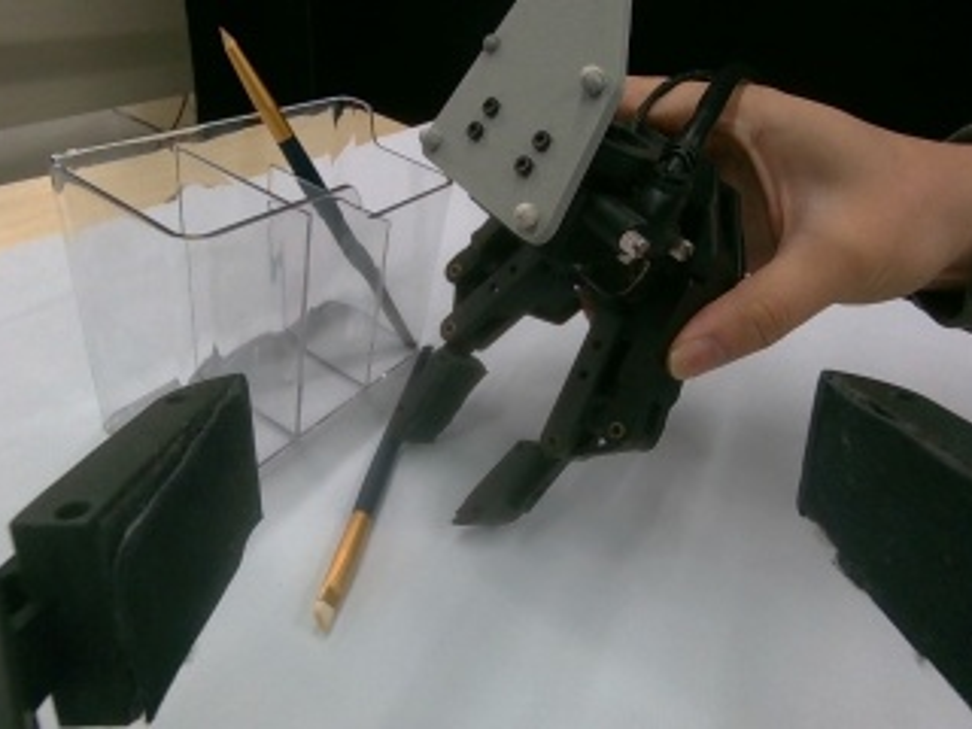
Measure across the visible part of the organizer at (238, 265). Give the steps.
Actual size ≈ 12.8 cm
Edges: (83, 322), (434, 252)
Size in pixels = √((434 − 83)² + (322 − 252)²) = 358 px
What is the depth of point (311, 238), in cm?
20.0
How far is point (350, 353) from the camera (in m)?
0.255
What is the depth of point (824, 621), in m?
0.233
